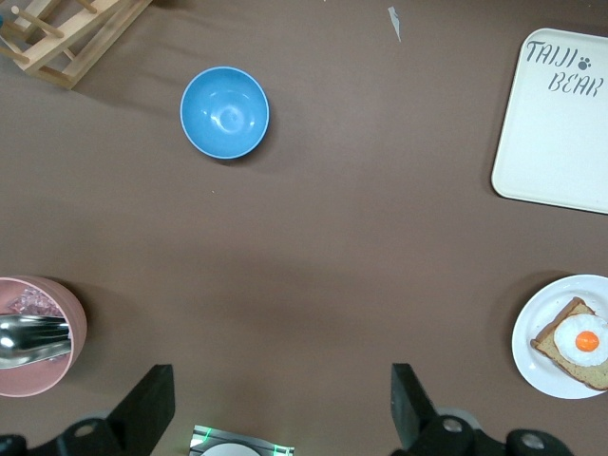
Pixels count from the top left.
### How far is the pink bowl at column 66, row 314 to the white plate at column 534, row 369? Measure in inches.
Somewhere around 30.7 inches.

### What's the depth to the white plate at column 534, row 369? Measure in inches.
Roughly 25.0 inches.

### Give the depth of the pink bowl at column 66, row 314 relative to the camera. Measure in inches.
I'd estimate 22.4 inches.

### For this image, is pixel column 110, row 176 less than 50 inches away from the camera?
Yes.

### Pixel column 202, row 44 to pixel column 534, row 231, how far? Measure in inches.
Approximately 24.8 inches.

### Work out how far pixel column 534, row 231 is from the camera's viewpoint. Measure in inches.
Around 24.4 inches.

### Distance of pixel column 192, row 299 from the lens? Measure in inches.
I'd estimate 25.5 inches.

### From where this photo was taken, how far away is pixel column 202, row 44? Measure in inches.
Depth: 23.0 inches.

